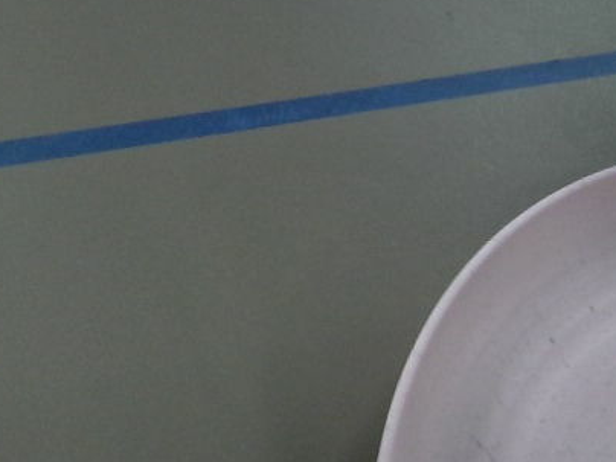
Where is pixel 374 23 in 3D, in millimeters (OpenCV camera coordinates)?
(25, -77, 265)

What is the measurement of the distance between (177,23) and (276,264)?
0.338 ft

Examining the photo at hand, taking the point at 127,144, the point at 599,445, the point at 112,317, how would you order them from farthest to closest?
1. the point at 127,144
2. the point at 112,317
3. the point at 599,445

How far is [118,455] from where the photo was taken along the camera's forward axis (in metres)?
0.195

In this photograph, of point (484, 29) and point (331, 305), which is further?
point (484, 29)

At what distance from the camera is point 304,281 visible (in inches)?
8.60

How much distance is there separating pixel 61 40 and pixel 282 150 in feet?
0.299

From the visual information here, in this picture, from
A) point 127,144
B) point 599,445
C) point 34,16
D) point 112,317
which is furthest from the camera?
point 34,16

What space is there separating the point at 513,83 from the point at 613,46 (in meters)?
0.044

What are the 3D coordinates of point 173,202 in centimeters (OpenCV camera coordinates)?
(-4.3, -0.9, 23.0)

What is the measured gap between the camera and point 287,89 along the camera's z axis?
0.822 feet

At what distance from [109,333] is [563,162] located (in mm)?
157

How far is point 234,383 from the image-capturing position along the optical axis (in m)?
0.204

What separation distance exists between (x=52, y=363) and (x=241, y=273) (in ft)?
0.195

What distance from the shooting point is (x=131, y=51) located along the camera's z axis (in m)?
0.257

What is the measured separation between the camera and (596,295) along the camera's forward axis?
20.5cm

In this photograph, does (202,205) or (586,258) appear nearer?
(586,258)

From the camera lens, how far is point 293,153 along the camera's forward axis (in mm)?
239

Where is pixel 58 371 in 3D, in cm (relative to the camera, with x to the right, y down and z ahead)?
(-7.1, 4.0, 20.5)

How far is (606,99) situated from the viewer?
0.821 feet

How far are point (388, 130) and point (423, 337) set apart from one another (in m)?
0.091

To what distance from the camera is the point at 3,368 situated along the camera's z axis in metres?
0.206
